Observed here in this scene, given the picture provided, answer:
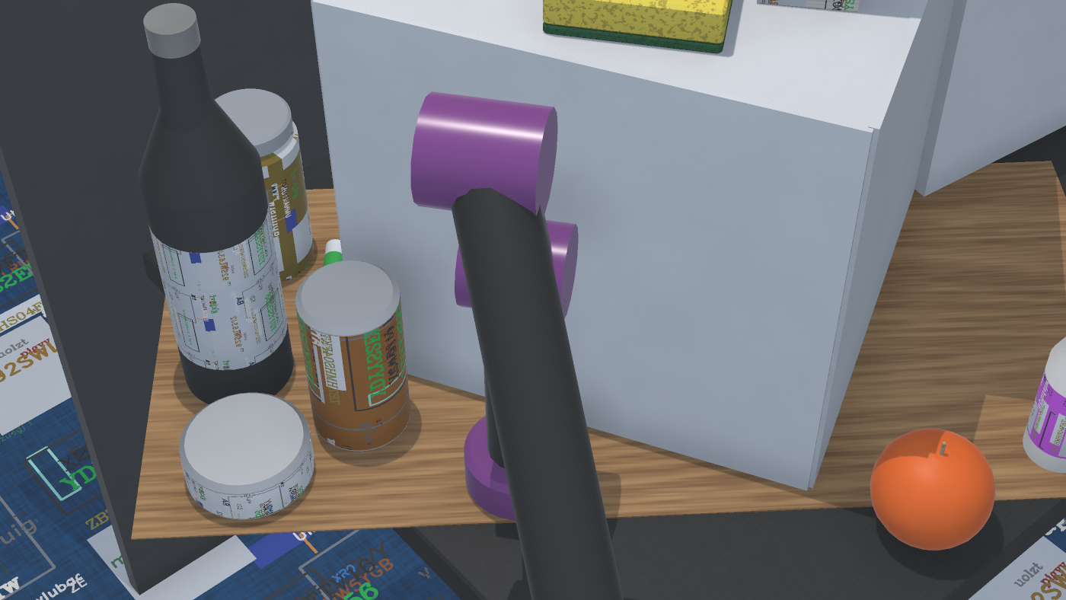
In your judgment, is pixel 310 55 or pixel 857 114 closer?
pixel 857 114

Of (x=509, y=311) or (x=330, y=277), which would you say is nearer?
(x=509, y=311)

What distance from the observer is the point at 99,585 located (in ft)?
6.184

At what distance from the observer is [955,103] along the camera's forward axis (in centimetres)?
123.6

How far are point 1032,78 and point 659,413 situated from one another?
1.376 feet

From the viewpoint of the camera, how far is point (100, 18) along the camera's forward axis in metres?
1.393

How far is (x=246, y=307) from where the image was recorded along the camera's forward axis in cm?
109.0

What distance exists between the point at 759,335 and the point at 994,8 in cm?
34.1

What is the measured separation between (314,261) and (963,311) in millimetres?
477

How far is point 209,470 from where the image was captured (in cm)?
107.3

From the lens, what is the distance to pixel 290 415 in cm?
110.4

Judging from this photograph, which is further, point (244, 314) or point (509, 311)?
point (244, 314)

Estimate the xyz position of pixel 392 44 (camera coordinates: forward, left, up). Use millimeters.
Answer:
(964, 81, 147)

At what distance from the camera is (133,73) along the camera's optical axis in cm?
145.0

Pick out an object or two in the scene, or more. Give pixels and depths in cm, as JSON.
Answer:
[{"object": "bottle", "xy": [210, 225], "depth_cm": 103.1}]

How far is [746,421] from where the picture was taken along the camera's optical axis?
107.7 centimetres

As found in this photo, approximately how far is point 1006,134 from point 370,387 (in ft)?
1.824

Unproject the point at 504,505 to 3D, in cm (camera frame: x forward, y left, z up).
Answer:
(107.4, 1.8, -13.2)
